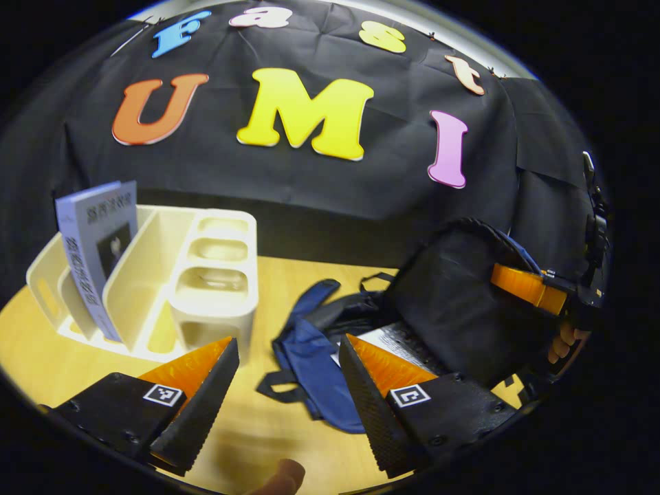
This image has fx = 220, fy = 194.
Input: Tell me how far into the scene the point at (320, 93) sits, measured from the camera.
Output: 45.0 centimeters.
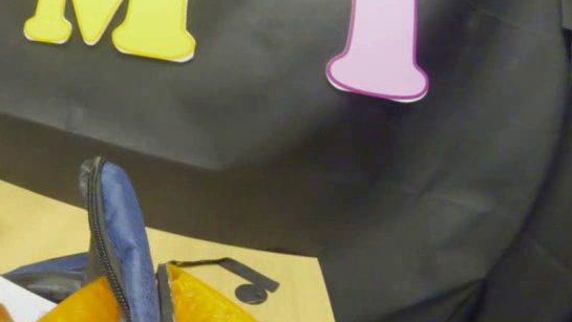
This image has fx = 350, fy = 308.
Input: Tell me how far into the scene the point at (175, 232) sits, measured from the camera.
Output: 62.6 centimeters.
